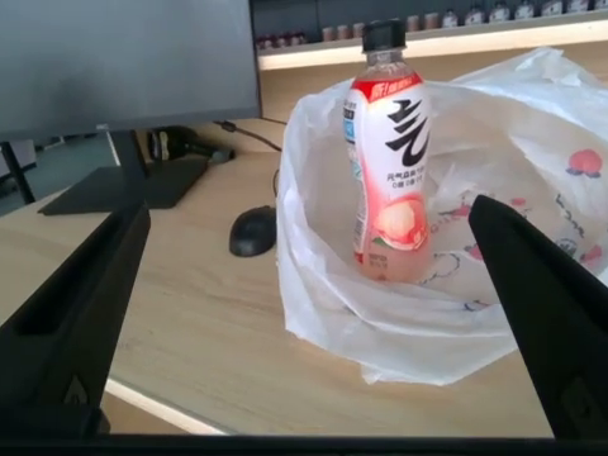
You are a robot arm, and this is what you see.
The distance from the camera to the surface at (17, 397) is 6 cm.
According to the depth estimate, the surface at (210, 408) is 28 cm from the camera.
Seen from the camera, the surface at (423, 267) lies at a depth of 37 cm.
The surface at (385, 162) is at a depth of 31 cm.
